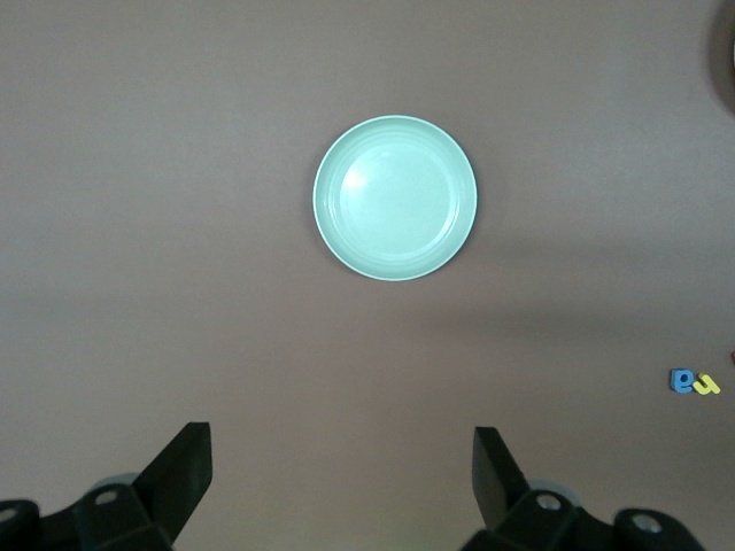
### Estimate the real-world distance between the surface at [407, 328] and the surface at [364, 102]. (Unit: centimeters) Tell me briefly.
approx 29 cm

### Estimate the real-world distance between the surface at [366, 320] and the surface at [322, 29]. (Unit: centimeters) Tell me briefly.
approx 37 cm

### Estimate the real-world distance between the surface at [246, 189] and the surface at [233, 332]. (Unit: centimeters) Tell me briefly.
approx 19 cm

### Guess how far the surface at [366, 320] is from the lens. (Unit: centimeters) Tell me briefly.
Its depth is about 60 cm.

